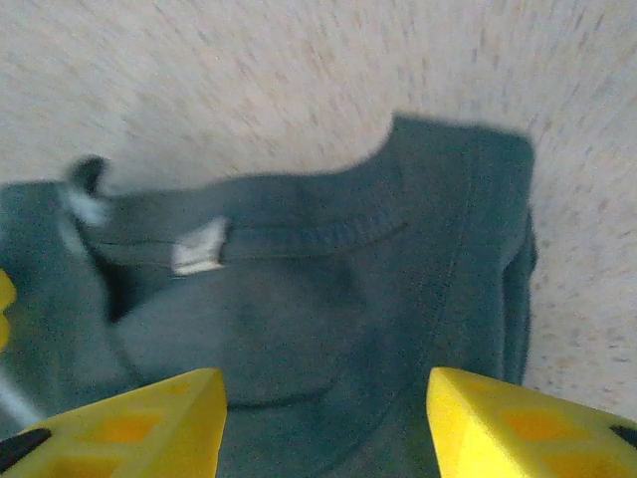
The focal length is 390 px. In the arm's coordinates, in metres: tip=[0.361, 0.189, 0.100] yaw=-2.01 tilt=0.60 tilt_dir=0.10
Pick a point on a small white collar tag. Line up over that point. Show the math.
Small white collar tag: at (200, 248)
Going straight down, the gripper lands at: (363, 352)
Gap right in the picture ≈ -0.058 m
Gap up in the picture ≈ 0.035 m
Picture right, in the arm's axes = (cos(yaw), sin(yaw)) = (cos(-2.01), sin(-2.01)) = (-0.425, -0.905)
Picture up, in the arm's axes = (-sin(yaw), cos(yaw)) = (0.905, -0.425)
Move = gap right × picture right + gap up × picture up = -0.058 × (-0.425, -0.905) + 0.035 × (0.905, -0.425) = (0.056, 0.038) m
Target = tip + move = (0.361, 0.189) + (0.056, 0.038) = (0.417, 0.227) m
Length of the move = √(0.056² + 0.038²) = 0.068 m
Lined up to begin with (within 0.02 m)? 0.068 ≥ 0.02, so no
